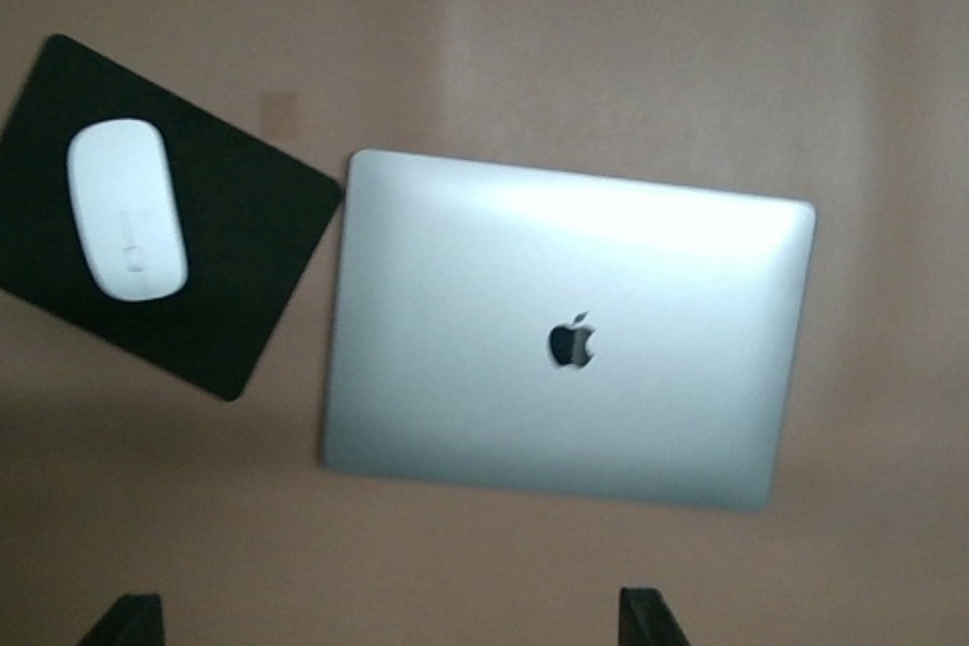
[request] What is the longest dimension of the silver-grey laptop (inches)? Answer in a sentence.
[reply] Taking its longest dimension, the silver-grey laptop measures about 11.9 in.
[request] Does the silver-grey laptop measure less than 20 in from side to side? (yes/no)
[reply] yes
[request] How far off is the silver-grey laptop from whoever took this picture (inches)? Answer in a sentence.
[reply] In camera coordinates, the silver-grey laptop has a depth of 19.9 in.
